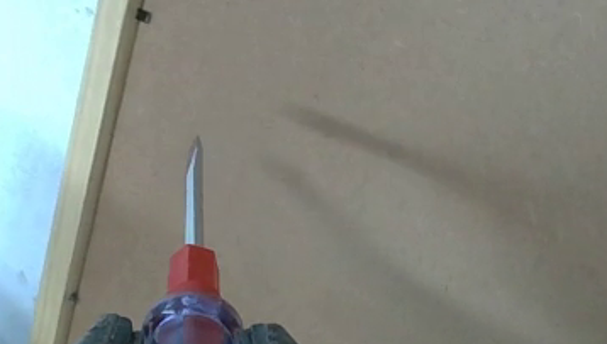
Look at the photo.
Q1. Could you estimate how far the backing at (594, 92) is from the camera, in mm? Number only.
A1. 207

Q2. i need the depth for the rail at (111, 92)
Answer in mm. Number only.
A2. 291

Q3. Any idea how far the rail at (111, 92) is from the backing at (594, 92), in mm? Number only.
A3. 174

